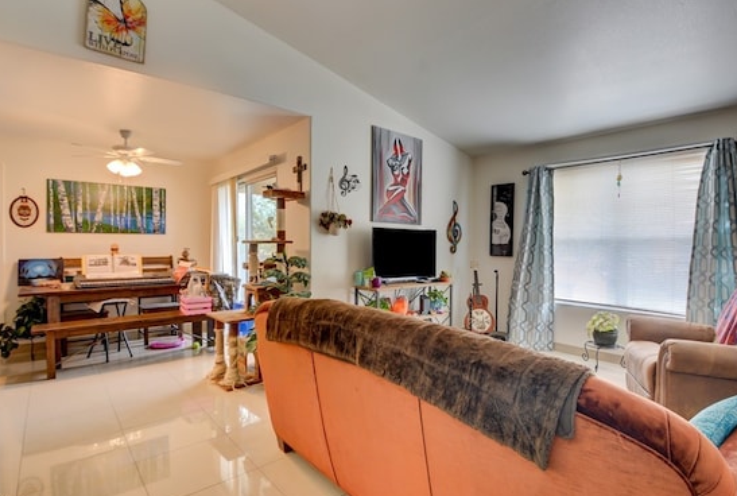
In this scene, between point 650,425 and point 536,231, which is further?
point 536,231

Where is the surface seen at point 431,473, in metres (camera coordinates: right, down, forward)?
(0.20, 0.71, 1.19)

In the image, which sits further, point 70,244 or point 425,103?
point 70,244

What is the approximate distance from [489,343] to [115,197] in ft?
17.2

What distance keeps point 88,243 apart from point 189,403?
3062 millimetres

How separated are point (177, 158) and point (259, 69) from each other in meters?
2.78

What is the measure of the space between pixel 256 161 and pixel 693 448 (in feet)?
14.3

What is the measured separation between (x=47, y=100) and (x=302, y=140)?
81.4 inches

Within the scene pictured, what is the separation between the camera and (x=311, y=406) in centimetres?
173

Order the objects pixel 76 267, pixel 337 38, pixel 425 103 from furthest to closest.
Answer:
1. pixel 76 267
2. pixel 425 103
3. pixel 337 38

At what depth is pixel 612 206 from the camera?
369 cm

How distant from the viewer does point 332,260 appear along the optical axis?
141 inches

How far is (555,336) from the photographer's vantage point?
13.7 ft

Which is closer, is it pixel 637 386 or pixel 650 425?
pixel 650 425

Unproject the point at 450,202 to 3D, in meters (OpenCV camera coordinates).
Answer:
(1.06, -0.59, 4.64)

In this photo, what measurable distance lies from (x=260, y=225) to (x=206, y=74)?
204 cm

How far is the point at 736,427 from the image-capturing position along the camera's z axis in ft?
3.51

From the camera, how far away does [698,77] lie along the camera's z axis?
2595 mm

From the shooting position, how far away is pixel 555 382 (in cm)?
83

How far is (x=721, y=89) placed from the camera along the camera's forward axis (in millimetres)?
2704

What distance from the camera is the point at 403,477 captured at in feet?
4.31

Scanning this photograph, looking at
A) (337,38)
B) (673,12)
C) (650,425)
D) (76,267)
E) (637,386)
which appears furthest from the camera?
(76,267)

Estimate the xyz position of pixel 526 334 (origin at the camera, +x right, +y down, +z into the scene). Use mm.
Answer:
(1818, 990, 4192)
